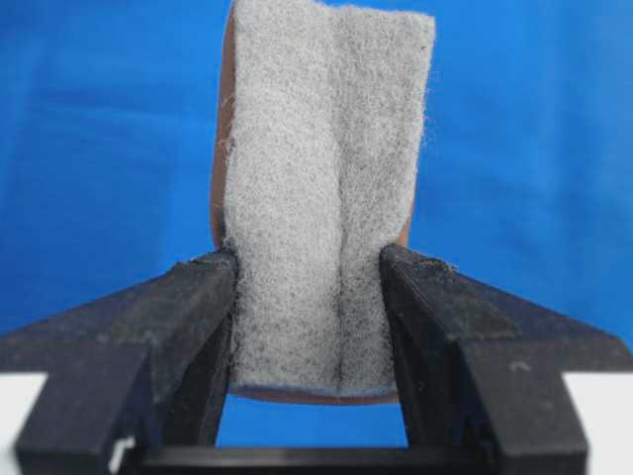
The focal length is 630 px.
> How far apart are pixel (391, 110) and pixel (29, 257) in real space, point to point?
191 millimetres.
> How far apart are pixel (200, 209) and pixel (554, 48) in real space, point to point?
188 millimetres.
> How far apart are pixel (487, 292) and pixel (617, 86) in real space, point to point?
234 millimetres.
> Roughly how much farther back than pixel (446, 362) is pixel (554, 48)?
215 millimetres.
